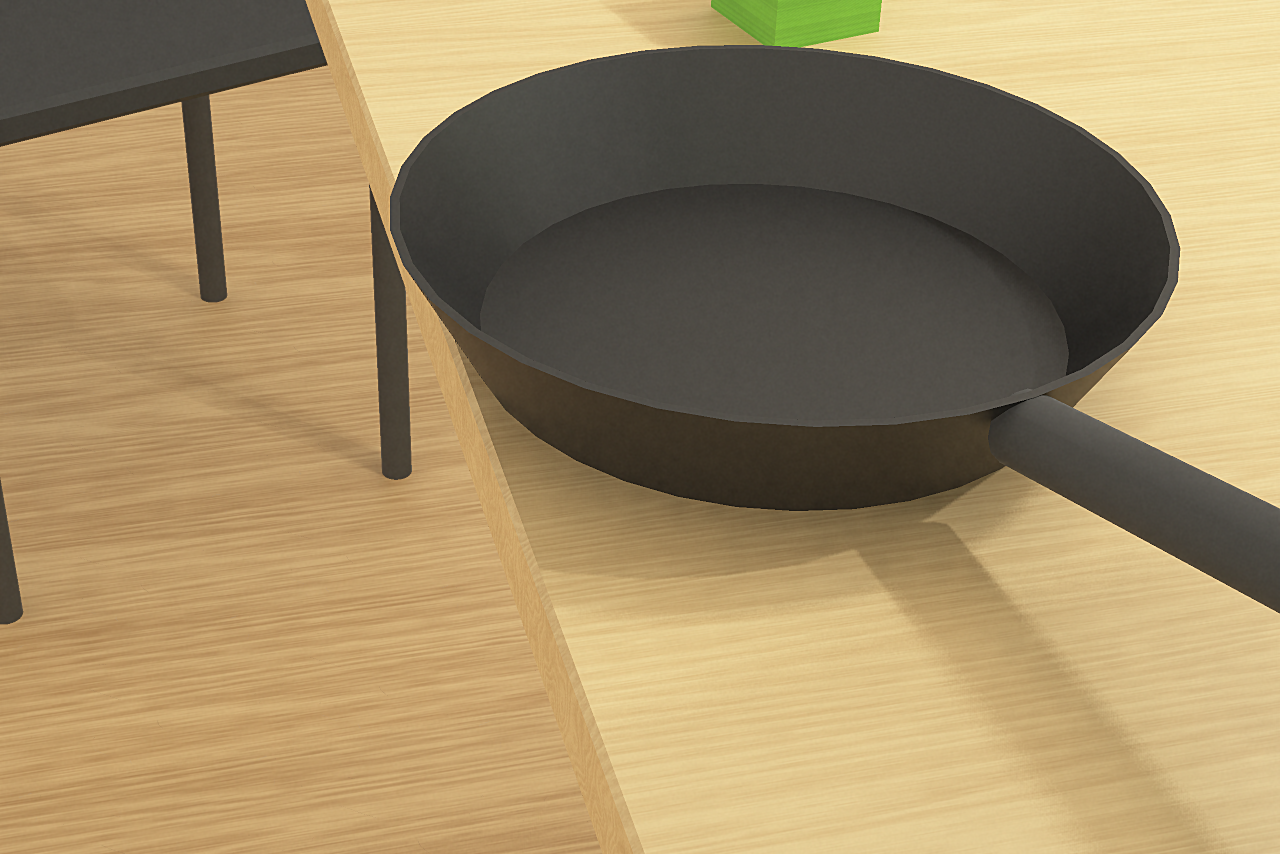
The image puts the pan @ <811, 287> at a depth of sixty-eight centimetres.
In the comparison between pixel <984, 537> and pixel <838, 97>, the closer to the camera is pixel <984, 537>.
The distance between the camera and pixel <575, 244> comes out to seventy centimetres.
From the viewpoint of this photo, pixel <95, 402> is two hundred three centimetres away.
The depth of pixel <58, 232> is two hundred thirty centimetres.
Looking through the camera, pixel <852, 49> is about eighty-five centimetres away.
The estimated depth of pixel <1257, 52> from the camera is eighty-six centimetres.
